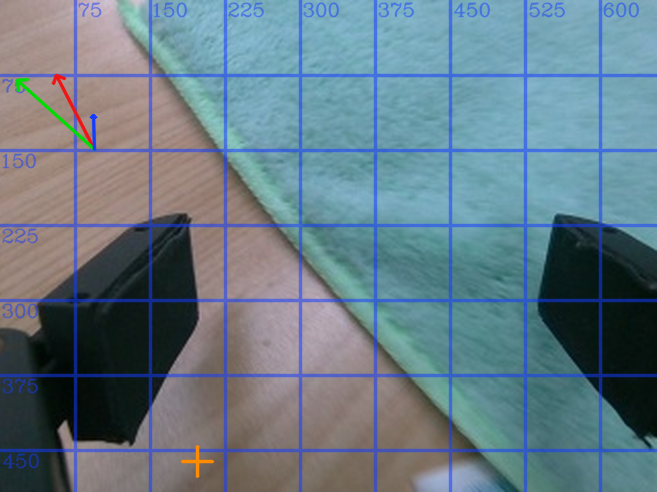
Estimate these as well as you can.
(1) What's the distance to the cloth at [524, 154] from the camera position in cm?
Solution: 12.8 cm
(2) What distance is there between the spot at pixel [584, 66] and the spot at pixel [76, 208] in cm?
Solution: 17.0 cm
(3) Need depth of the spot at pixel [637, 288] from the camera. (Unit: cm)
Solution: 6.9 cm
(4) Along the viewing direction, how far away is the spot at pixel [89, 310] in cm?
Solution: 6.5 cm
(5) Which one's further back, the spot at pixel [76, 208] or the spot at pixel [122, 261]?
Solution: the spot at pixel [76, 208]
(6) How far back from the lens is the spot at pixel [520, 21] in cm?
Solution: 16.2 cm
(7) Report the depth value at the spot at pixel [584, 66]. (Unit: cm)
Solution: 14.9 cm
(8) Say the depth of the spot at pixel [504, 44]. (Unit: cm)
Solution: 15.5 cm
